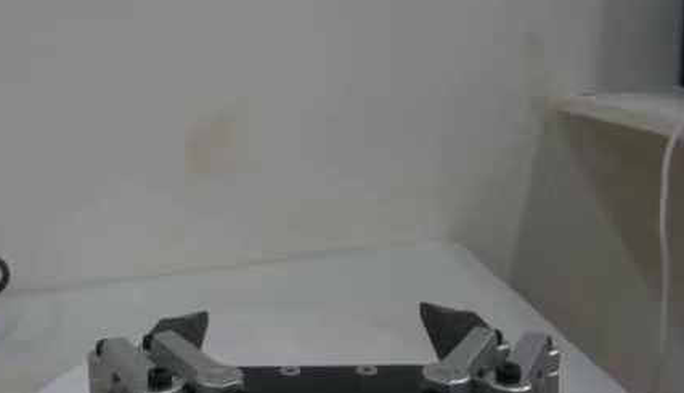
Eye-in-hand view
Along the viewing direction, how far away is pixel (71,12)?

48.2 centimetres

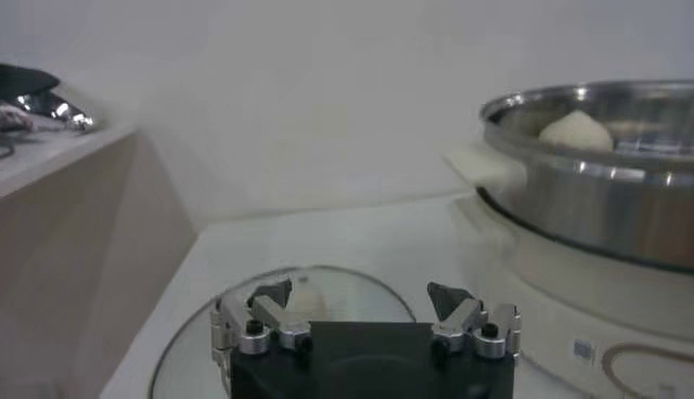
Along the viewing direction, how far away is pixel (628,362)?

26.4 centimetres

